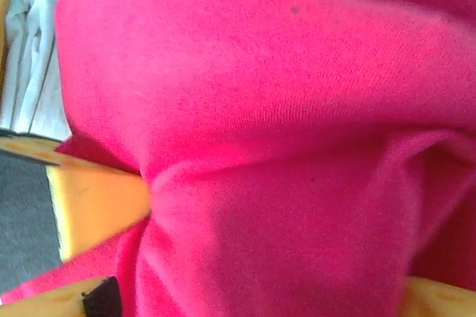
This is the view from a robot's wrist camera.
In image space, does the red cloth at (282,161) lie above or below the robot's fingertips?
Above

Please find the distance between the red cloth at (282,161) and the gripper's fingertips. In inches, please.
Roughly 1.4 in

